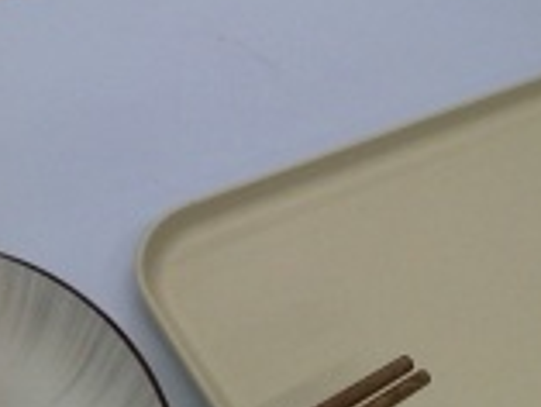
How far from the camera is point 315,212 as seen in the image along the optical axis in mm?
302

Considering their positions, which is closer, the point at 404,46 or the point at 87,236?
the point at 87,236

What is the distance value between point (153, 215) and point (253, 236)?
0.041 m

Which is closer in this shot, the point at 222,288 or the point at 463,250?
the point at 222,288

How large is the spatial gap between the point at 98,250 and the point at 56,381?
6.7 cm

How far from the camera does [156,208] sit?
0.297 meters

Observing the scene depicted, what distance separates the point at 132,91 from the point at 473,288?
178mm

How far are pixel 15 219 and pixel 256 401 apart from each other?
0.120 meters

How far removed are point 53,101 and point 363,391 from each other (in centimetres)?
20.8

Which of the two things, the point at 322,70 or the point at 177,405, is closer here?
the point at 177,405

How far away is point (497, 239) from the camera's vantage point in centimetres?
30.3

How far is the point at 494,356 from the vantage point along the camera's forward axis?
0.856 feet

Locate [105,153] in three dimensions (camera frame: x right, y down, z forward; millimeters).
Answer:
(-72, -22, 318)

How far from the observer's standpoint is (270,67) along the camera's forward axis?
379mm

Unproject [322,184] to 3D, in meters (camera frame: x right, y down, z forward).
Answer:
(0.021, -0.008, 0.315)

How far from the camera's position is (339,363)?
0.822ft

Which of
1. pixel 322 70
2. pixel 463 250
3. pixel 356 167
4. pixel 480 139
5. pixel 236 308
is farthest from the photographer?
pixel 322 70

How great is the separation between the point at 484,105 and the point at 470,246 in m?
0.089

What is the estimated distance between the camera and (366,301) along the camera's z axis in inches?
10.70

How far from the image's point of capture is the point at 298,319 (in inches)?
10.35

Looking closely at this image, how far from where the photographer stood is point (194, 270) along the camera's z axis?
0.895 feet

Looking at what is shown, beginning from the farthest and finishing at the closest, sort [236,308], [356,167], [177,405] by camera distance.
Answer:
[356,167] > [236,308] > [177,405]

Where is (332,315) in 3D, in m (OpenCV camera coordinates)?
(0.021, 0.039, 0.265)
